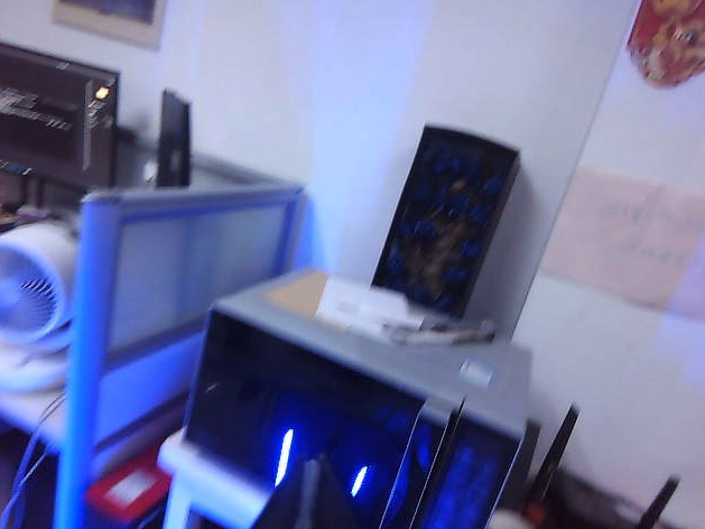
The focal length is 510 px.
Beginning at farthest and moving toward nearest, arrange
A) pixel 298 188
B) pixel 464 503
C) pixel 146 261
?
pixel 298 188
pixel 146 261
pixel 464 503

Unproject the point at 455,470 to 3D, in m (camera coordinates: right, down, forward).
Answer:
(0.127, 0.254, 0.631)

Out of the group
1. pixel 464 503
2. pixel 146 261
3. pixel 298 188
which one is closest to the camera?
pixel 464 503

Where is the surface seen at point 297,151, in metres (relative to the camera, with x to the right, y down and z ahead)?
(-0.142, -0.291, 1.317)

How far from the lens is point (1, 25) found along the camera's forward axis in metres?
1.618

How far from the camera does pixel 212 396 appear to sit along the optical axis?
756 millimetres

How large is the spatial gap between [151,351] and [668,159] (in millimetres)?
978

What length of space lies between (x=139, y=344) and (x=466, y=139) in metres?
0.765

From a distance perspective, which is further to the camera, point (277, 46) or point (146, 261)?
point (277, 46)

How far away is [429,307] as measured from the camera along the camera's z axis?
1091 millimetres

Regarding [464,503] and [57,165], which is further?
[57,165]

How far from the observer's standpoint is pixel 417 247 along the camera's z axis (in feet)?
3.685

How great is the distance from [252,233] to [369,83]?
453 millimetres

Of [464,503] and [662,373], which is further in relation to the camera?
[662,373]

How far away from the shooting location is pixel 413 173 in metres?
1.114

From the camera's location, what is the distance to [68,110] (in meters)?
1.392

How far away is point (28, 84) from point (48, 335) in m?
0.808

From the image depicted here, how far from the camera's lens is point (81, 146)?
1413 mm

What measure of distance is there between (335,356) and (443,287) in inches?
18.70

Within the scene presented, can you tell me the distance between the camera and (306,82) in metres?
1.275

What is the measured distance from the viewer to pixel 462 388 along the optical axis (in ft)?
2.196

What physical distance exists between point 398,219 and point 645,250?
1.574 feet

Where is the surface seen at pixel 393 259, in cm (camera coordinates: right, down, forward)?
(9.2, -1.1, 113.0)
